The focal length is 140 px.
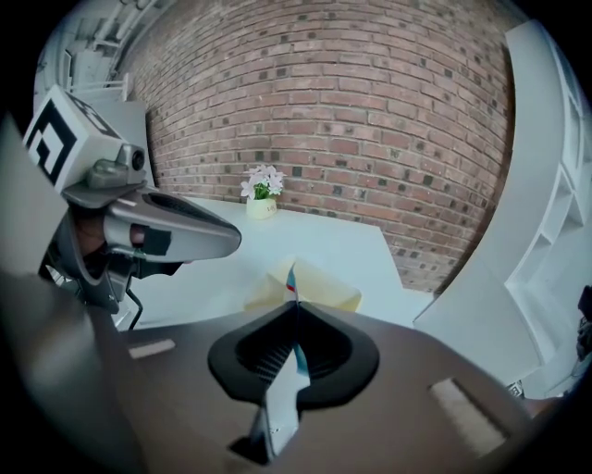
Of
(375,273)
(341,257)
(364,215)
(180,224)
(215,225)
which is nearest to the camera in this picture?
(180,224)

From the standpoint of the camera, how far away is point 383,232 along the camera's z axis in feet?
1.89

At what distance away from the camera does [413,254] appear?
578 mm

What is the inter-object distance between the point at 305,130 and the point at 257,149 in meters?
0.22

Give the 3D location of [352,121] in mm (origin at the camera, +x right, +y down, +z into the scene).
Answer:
(192, -401, 397)

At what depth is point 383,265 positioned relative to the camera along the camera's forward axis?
34.5 cm

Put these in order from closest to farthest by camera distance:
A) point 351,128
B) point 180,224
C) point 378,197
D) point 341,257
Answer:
1. point 180,224
2. point 341,257
3. point 351,128
4. point 378,197

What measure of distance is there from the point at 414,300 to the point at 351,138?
100.6 centimetres

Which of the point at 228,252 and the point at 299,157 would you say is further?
the point at 299,157

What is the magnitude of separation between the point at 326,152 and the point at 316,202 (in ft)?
0.68

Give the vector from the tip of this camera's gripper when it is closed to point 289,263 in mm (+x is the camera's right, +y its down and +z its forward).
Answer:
(-14, 18, 237)

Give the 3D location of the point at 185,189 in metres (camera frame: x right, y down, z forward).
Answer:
(-0.773, -0.312, 0.777)

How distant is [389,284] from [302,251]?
241mm

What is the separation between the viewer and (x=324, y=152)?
481mm

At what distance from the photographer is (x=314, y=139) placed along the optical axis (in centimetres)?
46.5

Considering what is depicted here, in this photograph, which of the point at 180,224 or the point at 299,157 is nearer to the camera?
the point at 180,224

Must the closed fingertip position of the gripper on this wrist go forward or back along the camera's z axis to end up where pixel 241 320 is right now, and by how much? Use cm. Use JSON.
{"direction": "back", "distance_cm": 3.8}

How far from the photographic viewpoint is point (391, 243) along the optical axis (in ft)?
1.92

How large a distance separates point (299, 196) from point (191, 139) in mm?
709

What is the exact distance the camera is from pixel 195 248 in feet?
0.29

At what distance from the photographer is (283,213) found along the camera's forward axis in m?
0.59

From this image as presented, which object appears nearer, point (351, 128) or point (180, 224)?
point (180, 224)

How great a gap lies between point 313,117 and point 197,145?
2.098 ft

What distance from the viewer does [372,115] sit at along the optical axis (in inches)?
14.34

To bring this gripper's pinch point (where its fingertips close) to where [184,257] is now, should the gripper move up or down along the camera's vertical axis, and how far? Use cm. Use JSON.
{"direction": "up", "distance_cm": 3.7}

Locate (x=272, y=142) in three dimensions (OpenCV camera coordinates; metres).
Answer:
(-0.108, -0.382, 0.508)

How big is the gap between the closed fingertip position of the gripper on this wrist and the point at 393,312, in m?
0.26
